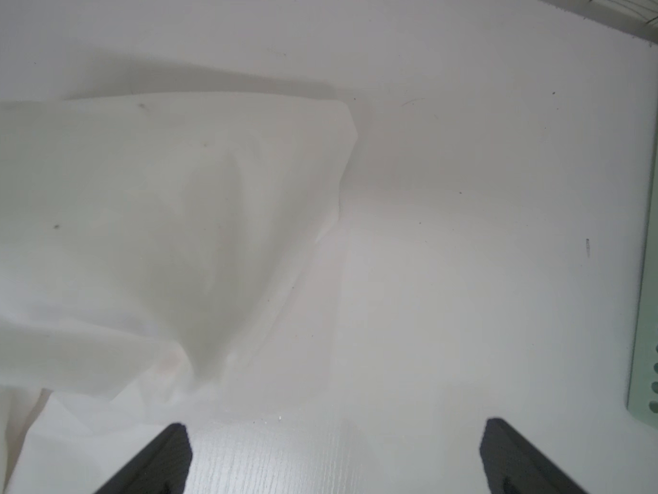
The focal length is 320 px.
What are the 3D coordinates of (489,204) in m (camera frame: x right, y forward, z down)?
(0.134, 0.268, -0.033)

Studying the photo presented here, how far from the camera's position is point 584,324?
0.275 metres

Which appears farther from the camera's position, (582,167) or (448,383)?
(582,167)

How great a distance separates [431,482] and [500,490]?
20.0cm

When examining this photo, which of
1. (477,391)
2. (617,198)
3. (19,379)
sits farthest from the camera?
(617,198)

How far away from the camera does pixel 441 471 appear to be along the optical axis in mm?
248

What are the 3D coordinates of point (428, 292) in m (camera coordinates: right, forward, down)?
(0.080, 0.254, 0.034)

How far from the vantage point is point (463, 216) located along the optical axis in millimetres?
263

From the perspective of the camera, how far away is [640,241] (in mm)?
289

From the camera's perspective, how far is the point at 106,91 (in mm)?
226

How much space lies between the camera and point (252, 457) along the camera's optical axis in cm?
22.5

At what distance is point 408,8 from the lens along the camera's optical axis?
0.886 feet

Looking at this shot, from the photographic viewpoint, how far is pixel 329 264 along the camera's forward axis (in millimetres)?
243

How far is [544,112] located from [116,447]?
41.1 cm

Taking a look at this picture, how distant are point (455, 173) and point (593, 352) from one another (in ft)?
0.630

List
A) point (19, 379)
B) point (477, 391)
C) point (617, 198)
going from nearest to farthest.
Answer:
point (19, 379) < point (477, 391) < point (617, 198)

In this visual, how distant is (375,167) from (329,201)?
0.045 m

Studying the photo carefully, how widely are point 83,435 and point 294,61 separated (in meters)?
0.284

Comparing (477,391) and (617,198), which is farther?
(617,198)

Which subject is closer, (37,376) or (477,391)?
(37,376)

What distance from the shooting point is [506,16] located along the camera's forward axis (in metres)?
0.283

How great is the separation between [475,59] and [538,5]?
0.268 feet

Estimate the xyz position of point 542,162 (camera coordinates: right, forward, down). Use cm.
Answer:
(18.5, 27.9, -6.8)
